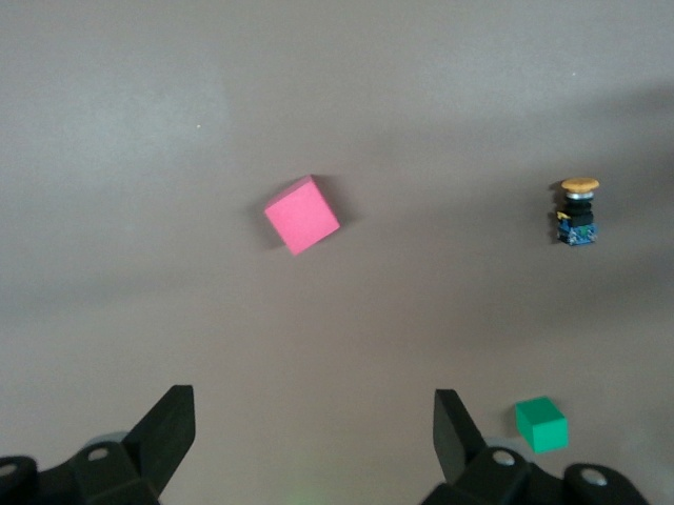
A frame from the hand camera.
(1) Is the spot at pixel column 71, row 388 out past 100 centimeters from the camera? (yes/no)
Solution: no
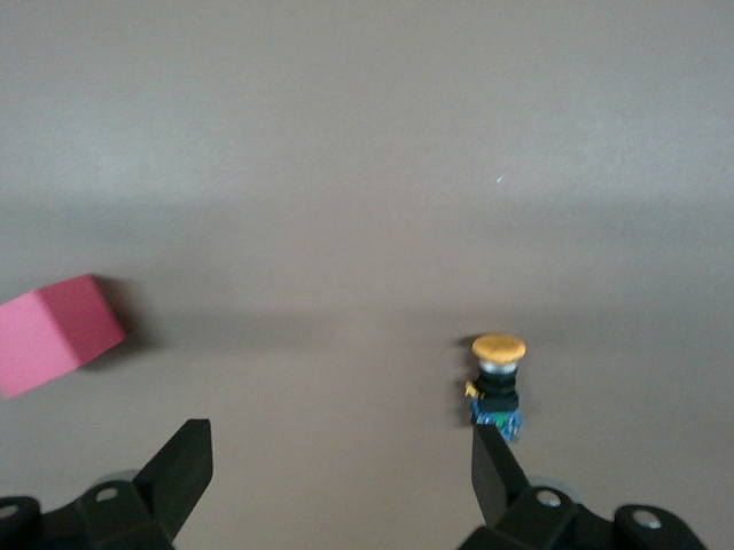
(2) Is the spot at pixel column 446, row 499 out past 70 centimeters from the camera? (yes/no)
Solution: no
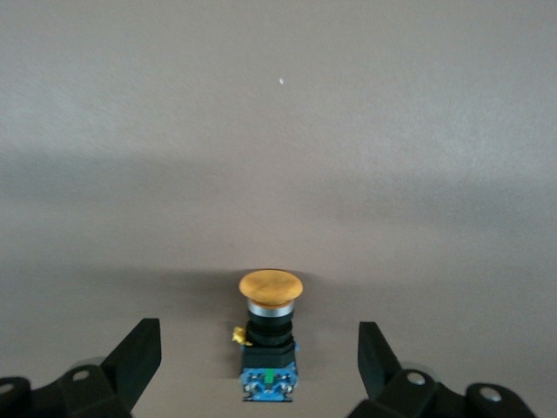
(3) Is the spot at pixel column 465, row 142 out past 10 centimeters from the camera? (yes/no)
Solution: yes
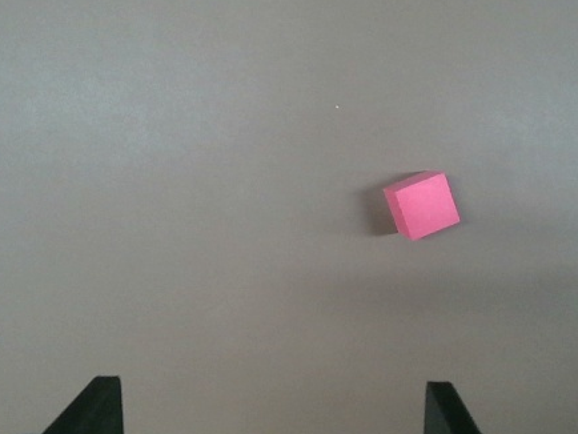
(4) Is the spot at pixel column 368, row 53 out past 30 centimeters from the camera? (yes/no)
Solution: yes
